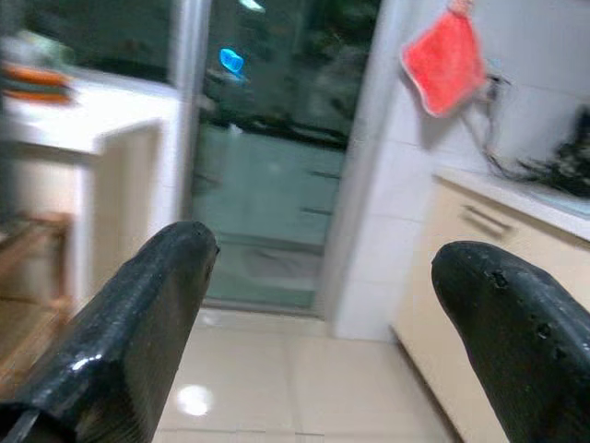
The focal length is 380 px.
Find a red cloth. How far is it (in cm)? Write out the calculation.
Location: (445, 60)
Endpoints: (403, 68), (480, 51)
Size in pixels = √((480 - 403)² + (68 - 51)²) = 79 px
Physical size ≈ 23.5 cm
Depth = focal length × physical size / size in pixels = 380 × 23.5 / 79 = 113.0 cm
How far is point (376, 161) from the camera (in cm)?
126.7
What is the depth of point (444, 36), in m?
1.108
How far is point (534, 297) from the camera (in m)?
0.069
